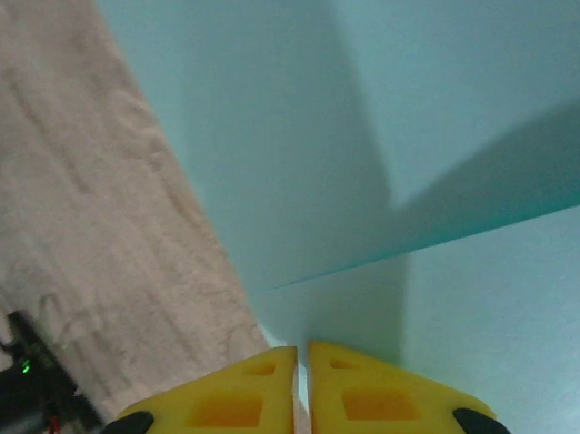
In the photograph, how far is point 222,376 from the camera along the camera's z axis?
78mm

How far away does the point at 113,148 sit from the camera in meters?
0.18

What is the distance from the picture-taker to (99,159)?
191mm

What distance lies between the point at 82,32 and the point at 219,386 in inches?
6.22

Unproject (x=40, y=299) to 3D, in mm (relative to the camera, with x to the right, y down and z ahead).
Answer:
(-198, 65, 348)

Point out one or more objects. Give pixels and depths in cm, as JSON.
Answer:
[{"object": "paper plane", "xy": [441, 100], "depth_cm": 6.6}]

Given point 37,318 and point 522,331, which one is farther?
point 37,318

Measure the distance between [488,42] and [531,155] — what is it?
0.057 feet

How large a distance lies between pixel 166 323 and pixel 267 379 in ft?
0.39

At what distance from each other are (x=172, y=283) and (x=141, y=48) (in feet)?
0.33

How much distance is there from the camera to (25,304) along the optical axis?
40.6 cm

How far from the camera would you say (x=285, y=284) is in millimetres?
97

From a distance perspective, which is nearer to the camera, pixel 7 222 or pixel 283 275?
pixel 283 275

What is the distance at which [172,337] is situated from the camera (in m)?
0.18

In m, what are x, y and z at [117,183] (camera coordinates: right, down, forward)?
(-0.073, -0.014, 0.184)

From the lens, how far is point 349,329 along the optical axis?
0.299ft

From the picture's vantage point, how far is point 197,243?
0.483 ft

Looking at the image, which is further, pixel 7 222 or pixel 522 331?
pixel 7 222
